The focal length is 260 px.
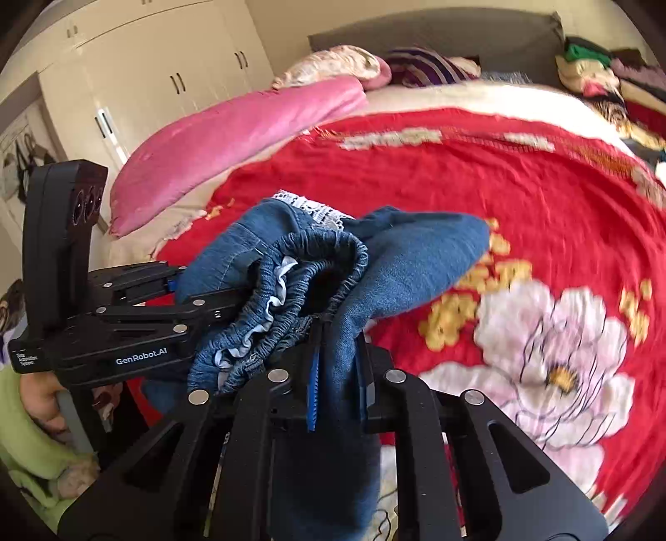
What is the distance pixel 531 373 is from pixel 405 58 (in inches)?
66.24

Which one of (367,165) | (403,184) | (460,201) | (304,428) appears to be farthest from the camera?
(367,165)

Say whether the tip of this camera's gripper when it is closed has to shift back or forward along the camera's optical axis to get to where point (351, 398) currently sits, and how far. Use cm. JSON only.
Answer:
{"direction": "back", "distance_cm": 4.3}

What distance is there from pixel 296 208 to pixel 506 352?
17.3 centimetres

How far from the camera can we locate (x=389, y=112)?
0.59 meters

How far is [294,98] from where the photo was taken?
73.8 centimetres

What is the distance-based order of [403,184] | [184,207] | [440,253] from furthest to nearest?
[184,207] > [403,184] > [440,253]

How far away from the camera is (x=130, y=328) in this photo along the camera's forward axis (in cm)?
8.9

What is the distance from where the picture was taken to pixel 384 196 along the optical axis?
285 mm

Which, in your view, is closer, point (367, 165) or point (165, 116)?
point (367, 165)

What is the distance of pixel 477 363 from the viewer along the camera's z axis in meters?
0.13

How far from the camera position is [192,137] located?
650 millimetres

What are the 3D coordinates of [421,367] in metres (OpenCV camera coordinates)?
(0.054, 0.062, 0.140)

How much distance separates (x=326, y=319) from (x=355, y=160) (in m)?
0.32

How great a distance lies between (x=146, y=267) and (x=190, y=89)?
2557mm

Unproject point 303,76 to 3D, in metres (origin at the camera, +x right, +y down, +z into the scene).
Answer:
(-0.135, -0.890, 0.965)

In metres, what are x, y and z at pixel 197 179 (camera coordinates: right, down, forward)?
(-0.397, -0.251, 0.651)

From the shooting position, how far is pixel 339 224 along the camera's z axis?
18.1 cm

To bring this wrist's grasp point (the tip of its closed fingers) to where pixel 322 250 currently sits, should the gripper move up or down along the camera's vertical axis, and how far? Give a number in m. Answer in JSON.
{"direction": "up", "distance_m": 0.044}

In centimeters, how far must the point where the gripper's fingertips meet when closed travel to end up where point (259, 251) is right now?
7.3

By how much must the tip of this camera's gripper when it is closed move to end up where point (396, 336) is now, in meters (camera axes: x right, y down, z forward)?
(0.040, 0.009, 0.028)

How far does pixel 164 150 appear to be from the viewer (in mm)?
639

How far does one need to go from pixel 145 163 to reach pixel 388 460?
93.9cm

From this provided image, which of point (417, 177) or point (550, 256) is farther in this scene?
point (417, 177)

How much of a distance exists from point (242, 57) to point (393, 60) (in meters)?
1.83

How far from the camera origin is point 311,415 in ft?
0.21

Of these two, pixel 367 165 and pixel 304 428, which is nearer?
pixel 304 428
